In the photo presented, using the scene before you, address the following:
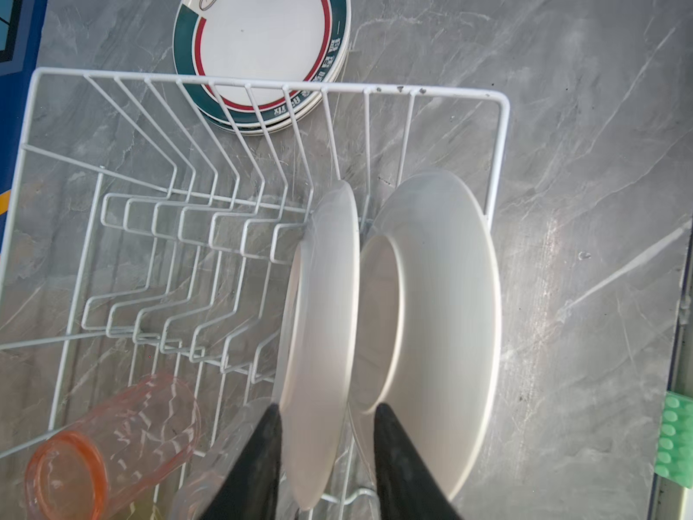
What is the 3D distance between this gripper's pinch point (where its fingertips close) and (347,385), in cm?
1.6

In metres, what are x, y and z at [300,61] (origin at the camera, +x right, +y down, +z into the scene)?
(-0.045, -0.180, 0.278)

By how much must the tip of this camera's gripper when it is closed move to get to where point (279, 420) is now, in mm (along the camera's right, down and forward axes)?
(-13, -6, -11)

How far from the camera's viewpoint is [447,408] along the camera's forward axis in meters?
0.115

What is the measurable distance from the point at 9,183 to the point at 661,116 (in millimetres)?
715

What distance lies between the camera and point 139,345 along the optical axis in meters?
0.309

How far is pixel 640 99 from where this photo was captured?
0.252m

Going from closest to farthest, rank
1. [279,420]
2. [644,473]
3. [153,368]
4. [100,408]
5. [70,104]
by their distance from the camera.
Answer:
[279,420], [100,408], [644,473], [153,368], [70,104]

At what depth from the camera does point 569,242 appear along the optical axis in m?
0.255

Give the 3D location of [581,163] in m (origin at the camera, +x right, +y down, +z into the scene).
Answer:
(0.195, -0.076, 0.256)

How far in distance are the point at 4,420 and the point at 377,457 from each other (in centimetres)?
50.9

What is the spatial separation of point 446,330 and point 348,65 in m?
0.267

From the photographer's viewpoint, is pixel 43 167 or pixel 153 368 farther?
pixel 43 167

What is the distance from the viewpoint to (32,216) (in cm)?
33.9

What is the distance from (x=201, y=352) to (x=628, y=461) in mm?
379

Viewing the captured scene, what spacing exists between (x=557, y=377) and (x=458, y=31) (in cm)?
29.6

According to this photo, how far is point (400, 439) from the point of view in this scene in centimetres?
7.8

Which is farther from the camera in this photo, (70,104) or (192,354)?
(70,104)

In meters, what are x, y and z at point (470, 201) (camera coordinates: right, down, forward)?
(0.053, -0.024, 0.129)

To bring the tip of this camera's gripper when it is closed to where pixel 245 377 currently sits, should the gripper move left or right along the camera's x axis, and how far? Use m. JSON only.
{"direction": "left", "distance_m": 0.096}

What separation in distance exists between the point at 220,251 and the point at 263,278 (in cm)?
5.4

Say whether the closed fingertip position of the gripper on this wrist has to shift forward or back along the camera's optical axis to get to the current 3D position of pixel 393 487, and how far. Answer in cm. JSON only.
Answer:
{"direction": "back", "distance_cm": 2.0}

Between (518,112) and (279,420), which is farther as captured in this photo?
(518,112)

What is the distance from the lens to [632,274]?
249 millimetres

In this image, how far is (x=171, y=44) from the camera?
0.316 meters

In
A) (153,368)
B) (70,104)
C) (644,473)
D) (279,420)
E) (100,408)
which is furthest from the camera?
(70,104)

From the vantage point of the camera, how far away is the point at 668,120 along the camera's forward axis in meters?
0.248
